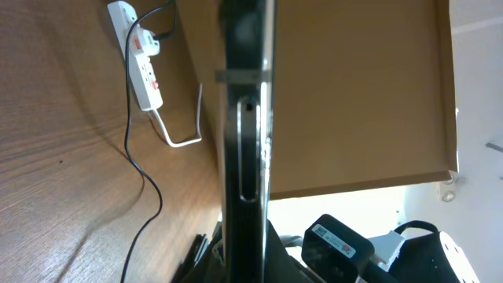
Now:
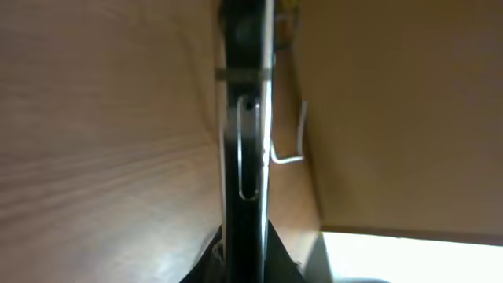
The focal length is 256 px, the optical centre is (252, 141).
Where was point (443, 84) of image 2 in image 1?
[313, 68]
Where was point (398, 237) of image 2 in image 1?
[289, 198]
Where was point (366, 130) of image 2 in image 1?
hidden
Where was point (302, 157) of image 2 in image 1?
[201, 138]
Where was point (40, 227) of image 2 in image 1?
out of view
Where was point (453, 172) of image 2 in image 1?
[324, 139]
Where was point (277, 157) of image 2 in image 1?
[174, 141]
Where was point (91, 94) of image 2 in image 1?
out of view
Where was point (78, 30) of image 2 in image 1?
out of view
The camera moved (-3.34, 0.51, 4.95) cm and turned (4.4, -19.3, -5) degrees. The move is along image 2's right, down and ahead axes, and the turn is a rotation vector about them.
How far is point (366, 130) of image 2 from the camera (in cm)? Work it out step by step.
In image 1: hidden, so can't triangulate
Estimated depth ≈ 78.3 cm
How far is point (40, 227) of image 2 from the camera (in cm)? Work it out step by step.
In image 1: out of view, so can't triangulate
Estimated depth ≈ 18.8 cm
